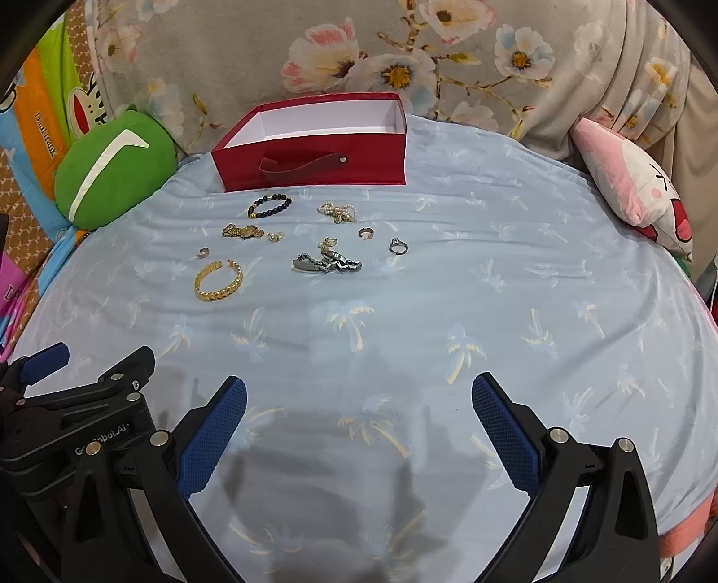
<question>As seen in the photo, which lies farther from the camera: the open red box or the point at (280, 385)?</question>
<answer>the open red box</answer>
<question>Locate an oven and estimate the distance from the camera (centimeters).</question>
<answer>I don't see any oven in this image.</answer>
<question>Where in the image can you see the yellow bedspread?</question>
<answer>I can't see the yellow bedspread here.</answer>
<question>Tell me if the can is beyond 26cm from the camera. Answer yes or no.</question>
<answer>I'd need a view that shows the can, and this one doesn't.</answer>
